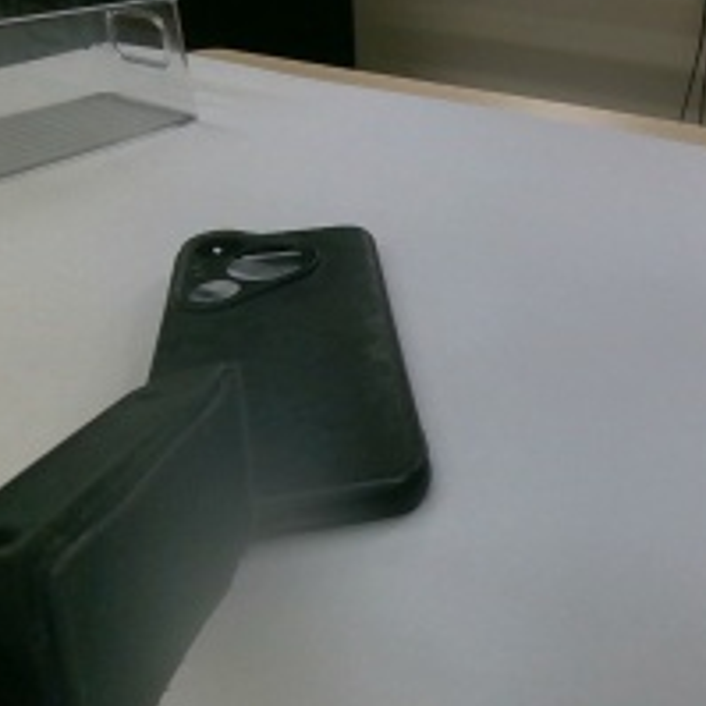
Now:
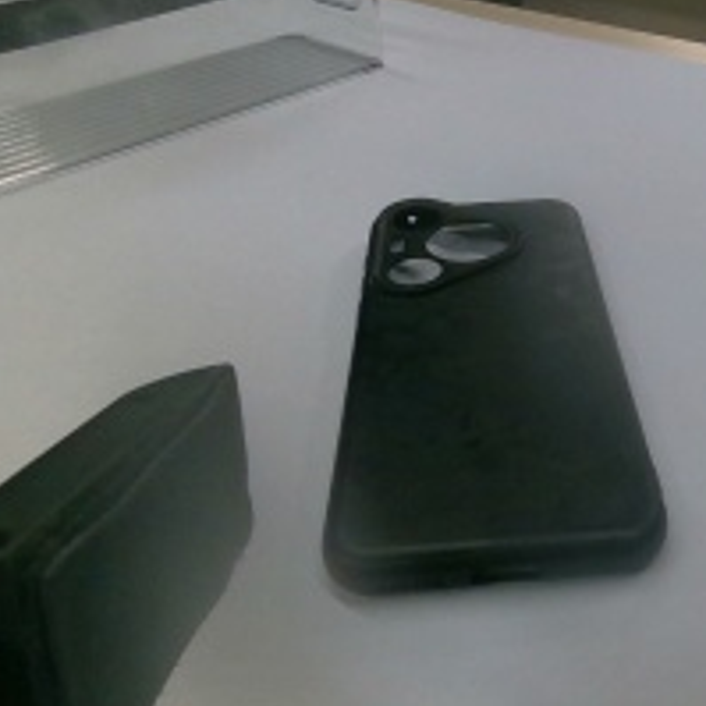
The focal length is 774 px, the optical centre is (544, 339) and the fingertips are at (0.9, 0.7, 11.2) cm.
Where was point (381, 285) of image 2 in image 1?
[181, 305]
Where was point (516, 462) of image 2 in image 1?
[298, 435]
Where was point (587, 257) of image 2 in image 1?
[378, 272]
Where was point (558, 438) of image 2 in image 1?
[337, 413]
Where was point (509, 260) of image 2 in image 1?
[303, 277]
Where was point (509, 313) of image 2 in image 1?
[300, 320]
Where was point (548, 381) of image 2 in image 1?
[331, 370]
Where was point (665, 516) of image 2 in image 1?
[430, 466]
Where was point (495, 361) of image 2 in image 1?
[284, 358]
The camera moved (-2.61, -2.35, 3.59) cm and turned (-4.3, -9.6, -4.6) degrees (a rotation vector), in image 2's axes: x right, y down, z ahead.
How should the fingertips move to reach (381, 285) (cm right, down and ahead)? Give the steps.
Same point in image 1: (181, 305)
Lens distortion: small
Corrected for the turn = (181, 305) rotated by (4.3, 9.6, 4.6) degrees = (333, 228)
Disparity in y = 228 - 285 = -57 px
Pixels from centre = 228 - 339 = -111 px
Depth = (focal length * move down - pixels from centre * move ahead) / disparity = (774 * (-2.35) - (-111) * 3.59) / (-57) = (-1818.9 - (-398.49)) / (-57) = -1420.41 / (-57) = 24.9 cm
Right of the camera = (x - centre x) * depth / focal length = (381 - 544) * 24.9 / 774 = -5.2 cm
Down from the camera = (y - centre y) * depth / focal length = (285 - 339) * 24.9 / 774 = -1.7 cm
From the fingertips = (right, down, depth) - fingertips = (-5.2, -1.7, 24.9) - (0.9, 0.7, 11.2) = (-6.1, -2.4, 13.7) cm
Would the fingertips close on that exact spot? no
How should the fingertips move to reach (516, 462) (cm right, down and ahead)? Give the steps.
Same point in image 1: (298, 435)
Lens distortion: small
Corrected for the turn = (298, 435) rotated by (4.3, 9.6, 4.6) degrees = (431, 360)
Disparity in y = 360 - 462 = -102 px
Pixels from centre = 360 - 339 = 21 px
Depth = (focal length * move down - pixels from centre * move ahead) / disparity = (774 * (-2.35) - 21 * 3.59) / (-102) = (-1818.9 - 75.39) / (-102) = -1894.29 / (-102) = 18.6 cm
Right of the camera = (x - centre x) * depth / focal length = (516 - 544) * 18.6 / 774 = -0.7 cm
Down from the camera = (y - centre y) * depth / focal length = (462 - 339) * 18.6 / 774 = 3.0 cm
From the fingertips = (right, down, depth) - fingertips = (-0.7, 3.0, 18.6) - (0.9, 0.7, 11.2) = (-1.6, 2.3, 7.4) cm
Would the fingertips close on that exact spot? no
